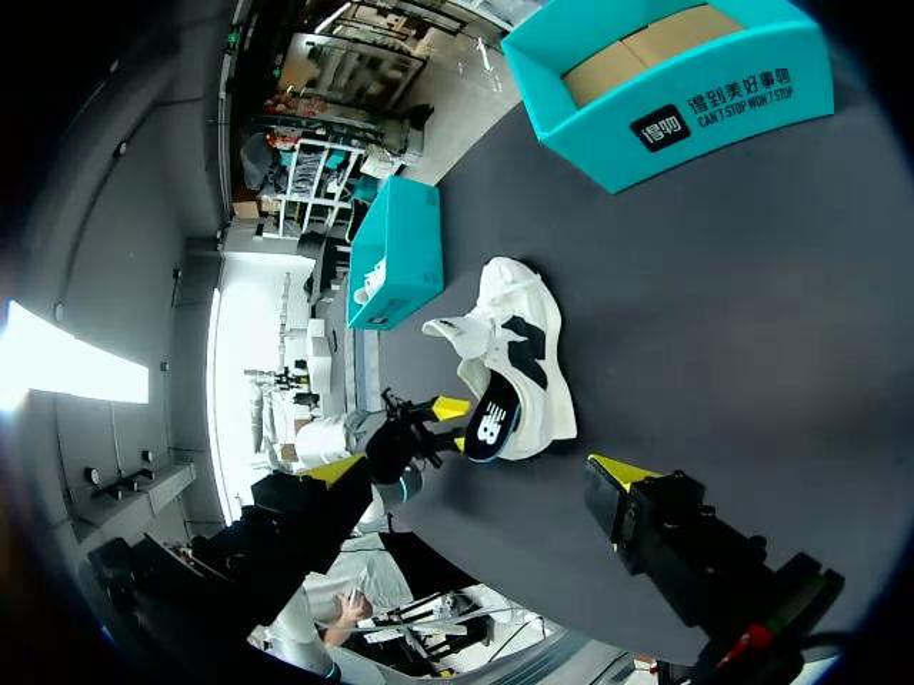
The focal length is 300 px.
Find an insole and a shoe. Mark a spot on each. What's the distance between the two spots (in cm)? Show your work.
Insole: pixel (493, 421), depth ≈ 35.1 cm
Shoe: pixel (506, 341), depth ≈ 36.2 cm
Offset across the image ≈ 9.7 cm
Depth offset = 36.2 - 35.1 = 1.1 cm
Straight-line distance = √(offset across the image² + depth offset²) = √(9.7² + 1.1²) = 9.8 cm
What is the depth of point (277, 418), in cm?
370.2
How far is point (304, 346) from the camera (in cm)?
390.0
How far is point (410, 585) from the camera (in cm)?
91.1
